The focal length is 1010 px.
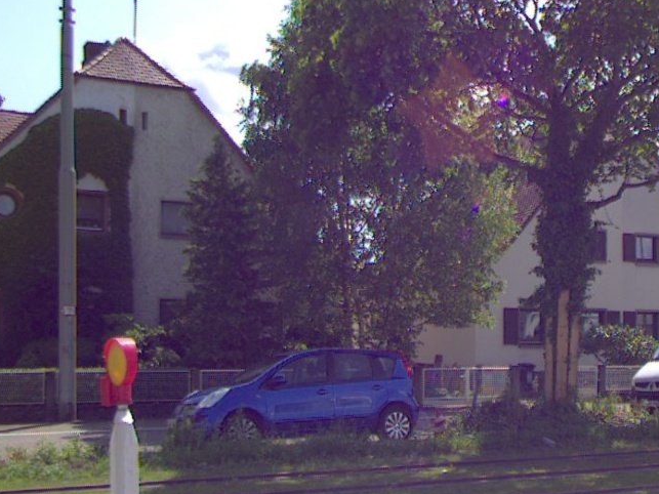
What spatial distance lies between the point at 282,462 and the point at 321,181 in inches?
503

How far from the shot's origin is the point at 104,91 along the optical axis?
28.8 metres

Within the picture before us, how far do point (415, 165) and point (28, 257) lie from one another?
13537mm

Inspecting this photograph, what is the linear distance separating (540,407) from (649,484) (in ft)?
22.7

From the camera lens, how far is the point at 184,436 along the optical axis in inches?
532

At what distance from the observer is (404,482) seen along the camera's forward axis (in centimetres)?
1083

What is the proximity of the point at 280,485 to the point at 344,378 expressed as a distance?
17.9 ft

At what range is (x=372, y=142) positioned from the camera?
68.3ft

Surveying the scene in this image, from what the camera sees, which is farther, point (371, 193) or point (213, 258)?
point (371, 193)

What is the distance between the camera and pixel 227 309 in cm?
2435

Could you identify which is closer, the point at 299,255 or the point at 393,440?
the point at 393,440

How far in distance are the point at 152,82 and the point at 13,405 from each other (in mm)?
11034

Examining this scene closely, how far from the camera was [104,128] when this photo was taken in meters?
28.5

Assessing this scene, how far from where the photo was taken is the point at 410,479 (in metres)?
11.1

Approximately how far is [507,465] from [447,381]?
44.4ft

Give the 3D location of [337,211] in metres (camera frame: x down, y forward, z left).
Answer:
(-0.80, 24.37, -0.24)

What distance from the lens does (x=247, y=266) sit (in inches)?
1001

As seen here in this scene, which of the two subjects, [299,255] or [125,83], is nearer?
[299,255]

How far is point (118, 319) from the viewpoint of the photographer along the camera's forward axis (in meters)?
25.6

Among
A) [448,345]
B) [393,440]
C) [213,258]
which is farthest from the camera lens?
[448,345]

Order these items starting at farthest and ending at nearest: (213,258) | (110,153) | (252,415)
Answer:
1. (110,153)
2. (213,258)
3. (252,415)

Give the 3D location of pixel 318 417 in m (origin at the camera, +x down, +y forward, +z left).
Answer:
(2.54, 15.68, 0.17)

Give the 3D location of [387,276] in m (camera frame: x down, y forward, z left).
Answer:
(0.74, 26.32, -1.56)
